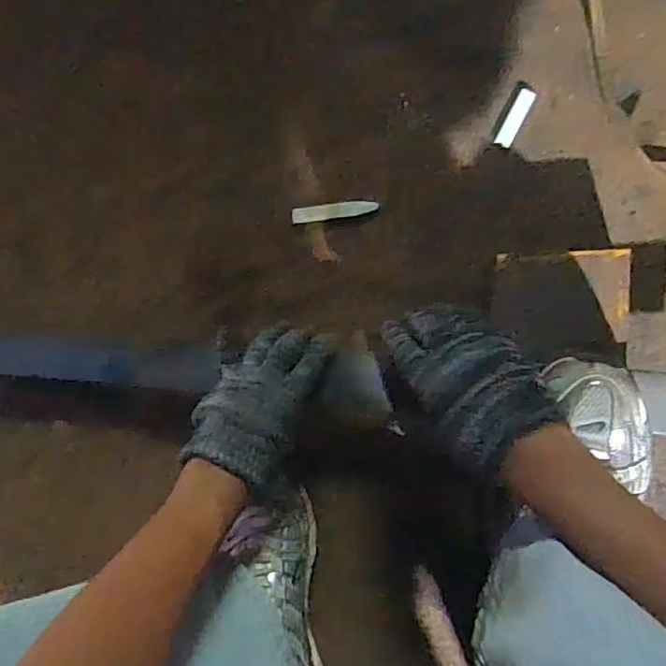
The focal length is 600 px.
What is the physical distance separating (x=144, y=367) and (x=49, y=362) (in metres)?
0.093

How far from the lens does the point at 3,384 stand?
0.595 m

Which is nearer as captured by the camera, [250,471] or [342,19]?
[250,471]

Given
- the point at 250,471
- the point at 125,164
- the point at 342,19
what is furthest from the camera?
the point at 125,164

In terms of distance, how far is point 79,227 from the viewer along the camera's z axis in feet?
1.857

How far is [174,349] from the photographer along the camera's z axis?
22.12 inches

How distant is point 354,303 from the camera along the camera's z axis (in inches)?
21.26

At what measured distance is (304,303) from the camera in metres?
0.531

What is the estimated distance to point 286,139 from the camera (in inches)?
20.53

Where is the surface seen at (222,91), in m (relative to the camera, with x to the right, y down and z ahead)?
(-0.098, -0.213, 0.527)

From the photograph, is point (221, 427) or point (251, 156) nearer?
point (221, 427)

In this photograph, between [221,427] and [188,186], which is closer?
[221,427]

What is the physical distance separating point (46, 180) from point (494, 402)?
45.4 cm

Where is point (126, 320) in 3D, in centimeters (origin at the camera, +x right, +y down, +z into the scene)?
(-19.5, -1.2, 56.4)

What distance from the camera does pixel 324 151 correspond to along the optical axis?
51.7 centimetres

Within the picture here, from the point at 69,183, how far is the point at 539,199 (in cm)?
42.6

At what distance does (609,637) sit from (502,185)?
35.5 cm

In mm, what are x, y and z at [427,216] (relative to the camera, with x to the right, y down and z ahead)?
(82, -102, 522)

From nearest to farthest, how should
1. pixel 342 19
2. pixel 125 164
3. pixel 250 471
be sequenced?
pixel 250 471 → pixel 342 19 → pixel 125 164

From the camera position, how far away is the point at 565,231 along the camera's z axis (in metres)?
0.504

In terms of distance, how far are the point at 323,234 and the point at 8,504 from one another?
0.422 meters

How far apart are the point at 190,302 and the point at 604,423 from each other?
1.194ft

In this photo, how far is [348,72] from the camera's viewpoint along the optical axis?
506 millimetres
